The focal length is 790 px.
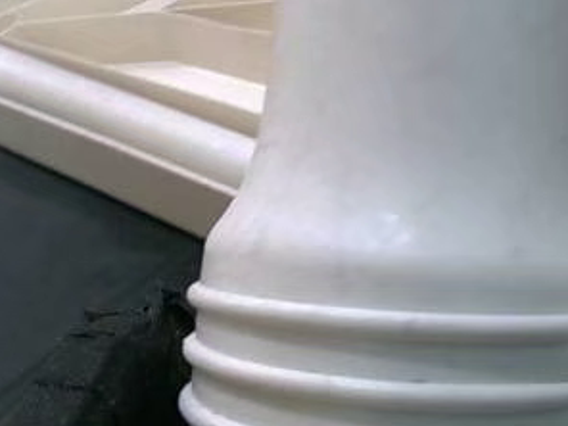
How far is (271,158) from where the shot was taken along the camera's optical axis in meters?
0.08

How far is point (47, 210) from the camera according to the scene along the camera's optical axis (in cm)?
40.9

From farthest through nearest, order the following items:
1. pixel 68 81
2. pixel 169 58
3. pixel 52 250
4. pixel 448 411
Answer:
pixel 169 58
pixel 68 81
pixel 52 250
pixel 448 411

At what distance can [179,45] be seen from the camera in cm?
49.5

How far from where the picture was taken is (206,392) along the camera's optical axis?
7.4 cm

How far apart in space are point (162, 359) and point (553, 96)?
0.162 ft

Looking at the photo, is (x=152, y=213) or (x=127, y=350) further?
(x=152, y=213)

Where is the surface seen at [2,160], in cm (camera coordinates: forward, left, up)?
(46.3, 15.3, 2.9)

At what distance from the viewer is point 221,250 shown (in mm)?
78

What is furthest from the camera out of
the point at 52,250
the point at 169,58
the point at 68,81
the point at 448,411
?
the point at 169,58

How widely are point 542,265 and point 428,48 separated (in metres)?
0.02

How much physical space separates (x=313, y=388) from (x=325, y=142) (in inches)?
0.92

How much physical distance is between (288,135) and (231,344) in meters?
0.02

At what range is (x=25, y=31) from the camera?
538 millimetres

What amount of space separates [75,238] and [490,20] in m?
0.33

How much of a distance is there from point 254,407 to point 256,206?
2.0 centimetres

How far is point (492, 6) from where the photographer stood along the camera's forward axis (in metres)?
0.07

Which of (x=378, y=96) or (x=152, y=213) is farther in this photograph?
(x=152, y=213)

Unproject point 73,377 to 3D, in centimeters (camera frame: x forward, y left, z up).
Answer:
(7.9, 2.0, -1.6)

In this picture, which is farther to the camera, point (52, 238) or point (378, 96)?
point (52, 238)

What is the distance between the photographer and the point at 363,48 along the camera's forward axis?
0.07m

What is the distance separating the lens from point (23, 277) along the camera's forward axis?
1.200ft

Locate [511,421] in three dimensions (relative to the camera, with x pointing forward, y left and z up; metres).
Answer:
(0.066, -0.020, -0.018)
